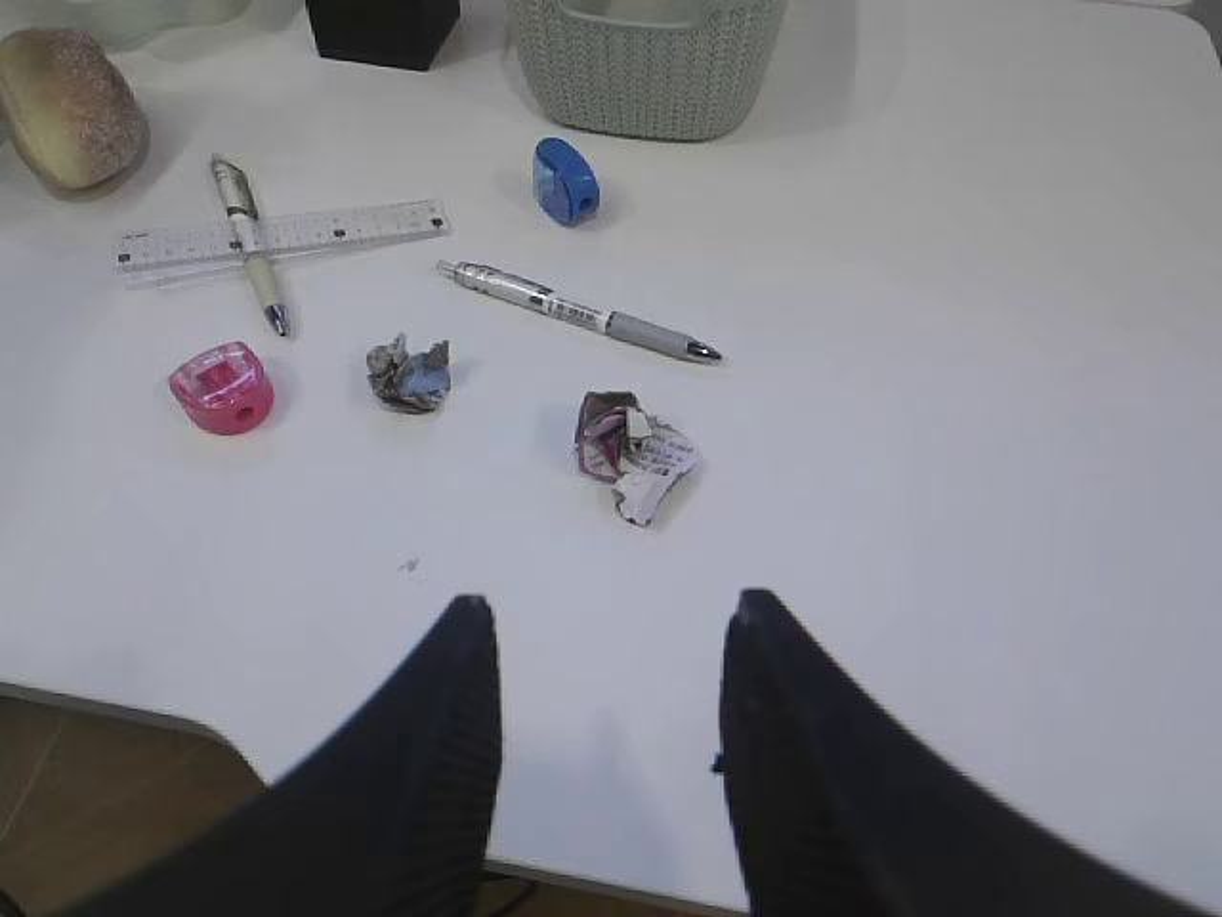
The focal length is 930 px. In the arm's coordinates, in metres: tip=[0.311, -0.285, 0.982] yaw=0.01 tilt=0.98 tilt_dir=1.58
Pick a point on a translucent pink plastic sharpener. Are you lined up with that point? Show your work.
Translucent pink plastic sharpener: pixel (222, 386)
Where the gripper would land if it went straight down: (596, 852)
Offset right in the image ≈ -0.161 m
Offset up in the image ≈ 0.189 m
Image right, in the arm's axes = (cos(yaw), sin(yaw)) = (cos(0.01), sin(0.01)) = (1.000, 0.010)
Image up, in the arm's axes = (-sin(yaw), cos(yaw)) = (-0.010, 1.000)
Move = offset right × image right + offset up × image up = -0.161 × (1.000, 0.010) + 0.189 × (-0.010, 1.000) = (-0.163, 0.187) m
Target = tip + move = (0.311, -0.285) + (-0.163, 0.187) = (0.148, -0.098) m
Distance to move = √((-0.163)² + 0.187²) = 0.248 m
Lined up (within 0.02 m)? 0.248 ≥ 0.02, so no
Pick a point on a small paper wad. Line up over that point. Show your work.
Small paper wad: pixel (631, 449)
Where the gripper would land if it went straight down: (596, 852)
Offset right in the image ≈ 0.016 m
Offset up in the image ≈ 0.152 m
Image right, in the arm's axes = (cos(yaw), sin(yaw)) = (cos(0.01), sin(0.01)) = (1.000, 0.010)
Image up, in the arm's axes = (-sin(yaw), cos(yaw)) = (-0.010, 1.000)
Move = offset right × image right + offset up × image up = 0.016 × (1.000, 0.010) + 0.152 × (-0.010, 1.000) = (0.014, 0.152) m
Target = tip + move = (0.311, -0.285) + (0.014, 0.152) = (0.325, -0.133) m
Distance to move = √(0.014² + 0.152²) = 0.153 m
Lined up already (within 0.02 m)? 0.153 ≥ 0.02, so no
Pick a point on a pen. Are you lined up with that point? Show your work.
Pen: pixel (482, 277)
Where the gripper would land if it went straight down: (596, 852)
Offset right in the image ≈ -0.054 m
Offset up in the image ≈ 0.261 m
Image right, in the arm's axes = (cos(yaw), sin(yaw)) = (cos(0.01), sin(0.01)) = (1.000, 0.010)
Image up, in the arm's axes = (-sin(yaw), cos(yaw)) = (-0.010, 1.000)
Move = offset right × image right + offset up × image up = -0.054 × (1.000, 0.010) + 0.261 × (-0.010, 1.000) = (-0.057, 0.260) m
Target = tip + move = (0.311, -0.285) + (-0.057, 0.260) = (0.254, -0.025) m
Distance to move = √((-0.057)² + 0.260²) = 0.266 m
Lined up (within 0.02 m)? 0.266 ≥ 0.02, so no
